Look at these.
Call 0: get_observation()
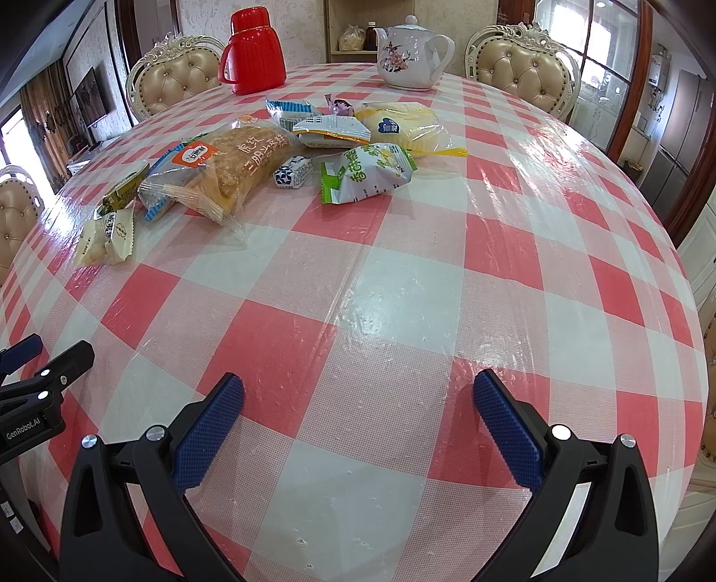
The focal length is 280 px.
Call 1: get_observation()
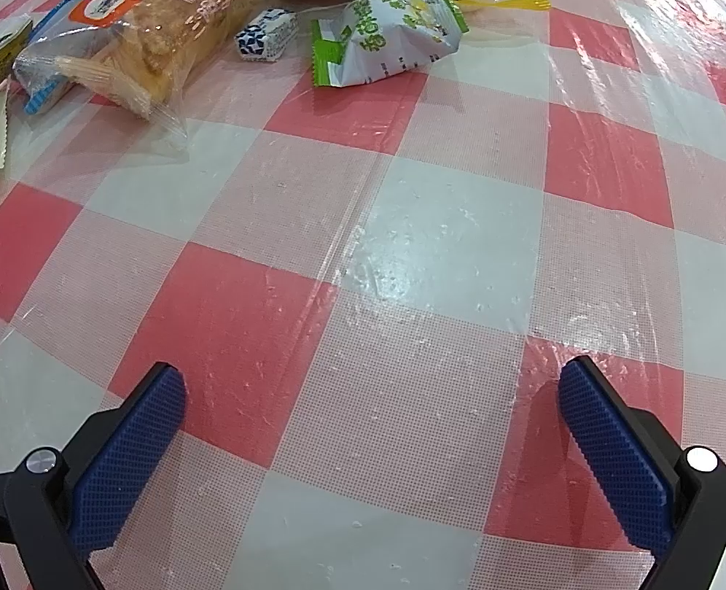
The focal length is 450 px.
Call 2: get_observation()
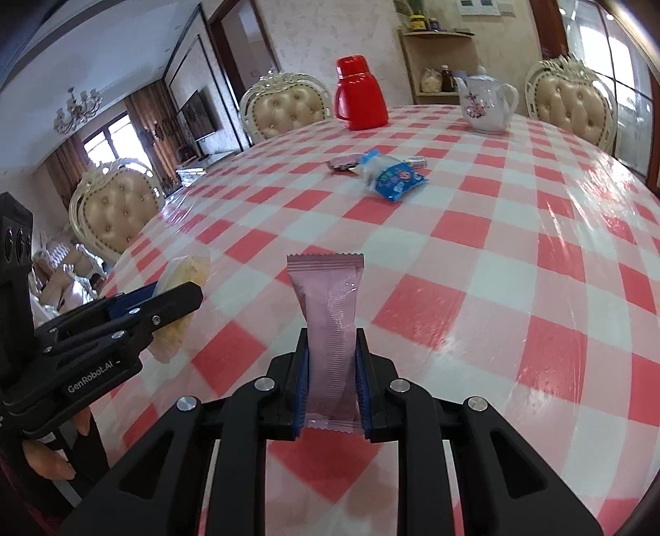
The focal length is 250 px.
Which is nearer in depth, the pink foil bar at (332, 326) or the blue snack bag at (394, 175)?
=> The pink foil bar
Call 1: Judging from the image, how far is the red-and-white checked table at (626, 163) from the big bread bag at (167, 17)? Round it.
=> Approx. 8 inches
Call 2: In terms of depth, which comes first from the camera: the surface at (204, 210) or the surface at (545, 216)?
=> The surface at (545, 216)
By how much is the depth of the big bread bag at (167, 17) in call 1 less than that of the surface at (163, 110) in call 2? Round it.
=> 129 inches
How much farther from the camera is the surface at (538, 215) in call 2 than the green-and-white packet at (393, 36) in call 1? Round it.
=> 2 inches
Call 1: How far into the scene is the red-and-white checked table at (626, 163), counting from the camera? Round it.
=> Approx. 6 inches
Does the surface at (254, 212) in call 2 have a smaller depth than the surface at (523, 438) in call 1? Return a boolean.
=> False
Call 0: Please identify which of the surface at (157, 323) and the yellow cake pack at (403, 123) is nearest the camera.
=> The surface at (157, 323)
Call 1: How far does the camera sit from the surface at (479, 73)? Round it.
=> Approx. 7 inches
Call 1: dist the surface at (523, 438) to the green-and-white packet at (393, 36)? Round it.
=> Approx. 6 inches
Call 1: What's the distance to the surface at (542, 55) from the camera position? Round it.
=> Approx. 8 inches
